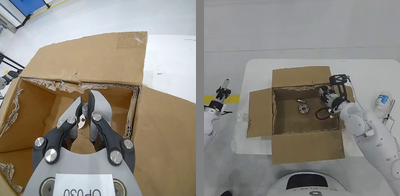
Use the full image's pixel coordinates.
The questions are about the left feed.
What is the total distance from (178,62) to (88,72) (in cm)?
27.3

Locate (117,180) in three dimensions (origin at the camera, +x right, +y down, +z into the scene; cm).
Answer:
(1.1, 4.8, 5.1)

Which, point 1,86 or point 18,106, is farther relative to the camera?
point 1,86

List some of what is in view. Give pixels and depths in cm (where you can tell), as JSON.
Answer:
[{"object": "round metal flange", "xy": [81, 121]}, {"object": "open box", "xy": [92, 61], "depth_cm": 15.8}]

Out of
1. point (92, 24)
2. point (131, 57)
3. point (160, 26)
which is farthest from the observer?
point (92, 24)

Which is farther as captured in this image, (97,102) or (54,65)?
(54,65)

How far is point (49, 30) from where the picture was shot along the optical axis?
1.921 m

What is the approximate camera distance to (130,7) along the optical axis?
1.261 m

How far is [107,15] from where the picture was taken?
54.51 inches

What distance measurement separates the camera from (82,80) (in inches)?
5.94

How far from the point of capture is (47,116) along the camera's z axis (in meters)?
0.331

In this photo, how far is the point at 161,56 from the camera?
278 millimetres

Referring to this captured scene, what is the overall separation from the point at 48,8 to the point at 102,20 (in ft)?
7.767

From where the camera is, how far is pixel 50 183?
46 mm

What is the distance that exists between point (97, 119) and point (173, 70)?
0.289 m

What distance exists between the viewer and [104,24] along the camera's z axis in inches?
53.08

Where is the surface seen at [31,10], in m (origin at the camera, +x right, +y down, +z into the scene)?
(-2.218, -2.965, 2.469)
